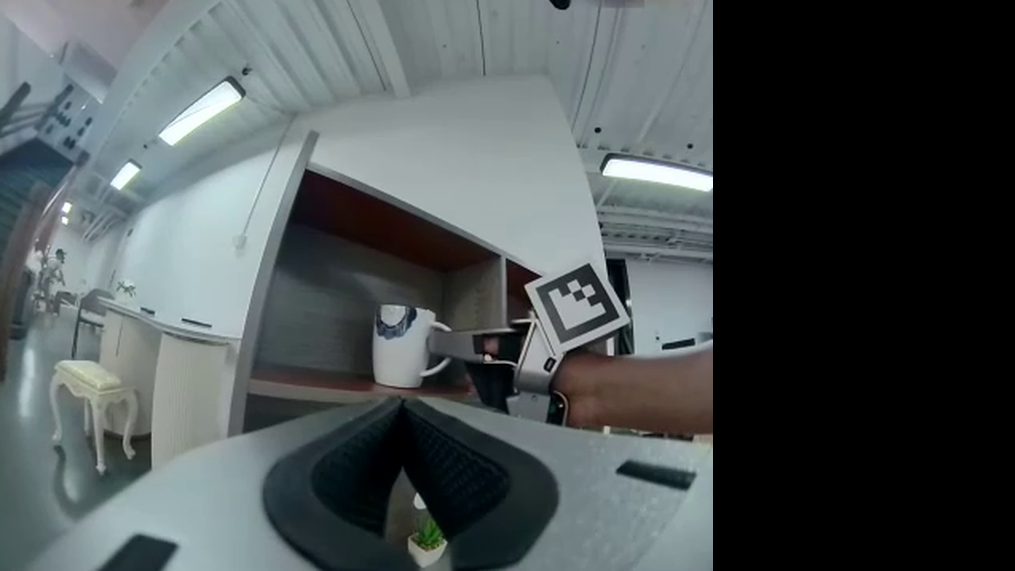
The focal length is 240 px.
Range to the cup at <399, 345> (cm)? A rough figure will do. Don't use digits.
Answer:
Twenty-seven centimetres.
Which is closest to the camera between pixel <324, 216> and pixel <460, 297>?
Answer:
Pixel <324, 216>.
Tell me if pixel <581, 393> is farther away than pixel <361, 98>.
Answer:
No.
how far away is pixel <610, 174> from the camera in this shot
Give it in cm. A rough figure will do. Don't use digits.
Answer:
One hundred nine centimetres.
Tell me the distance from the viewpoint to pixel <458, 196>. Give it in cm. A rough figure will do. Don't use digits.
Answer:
One hundred centimetres.
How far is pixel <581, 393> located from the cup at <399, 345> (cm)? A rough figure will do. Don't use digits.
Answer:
Nineteen centimetres.
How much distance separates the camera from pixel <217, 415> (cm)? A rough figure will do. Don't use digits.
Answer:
Ninety-four centimetres.
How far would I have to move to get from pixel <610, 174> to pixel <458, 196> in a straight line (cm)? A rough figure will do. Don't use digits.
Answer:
One hundred forty-five centimetres.
